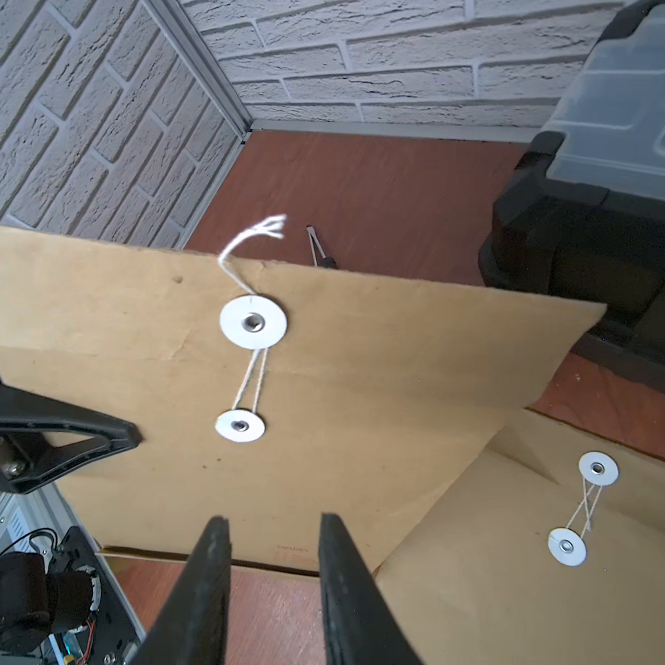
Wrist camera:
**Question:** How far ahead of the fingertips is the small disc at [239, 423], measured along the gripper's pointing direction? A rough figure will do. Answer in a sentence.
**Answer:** The forward distance from the fingertips along the gripper's pointing direction to the small disc at [239, 423] is 8 centimeters.

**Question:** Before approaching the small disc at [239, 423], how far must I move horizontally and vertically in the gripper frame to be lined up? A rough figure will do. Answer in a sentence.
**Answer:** To center the small disc at [239, 423] on the tool axis, the gripper moves 2 centimeters left and 3 centimeters down.

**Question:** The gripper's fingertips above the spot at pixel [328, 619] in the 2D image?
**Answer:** Yes.

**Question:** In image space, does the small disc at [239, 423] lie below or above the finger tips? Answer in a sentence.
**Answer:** The small disc at [239, 423] appears above the finger tips in the picture.

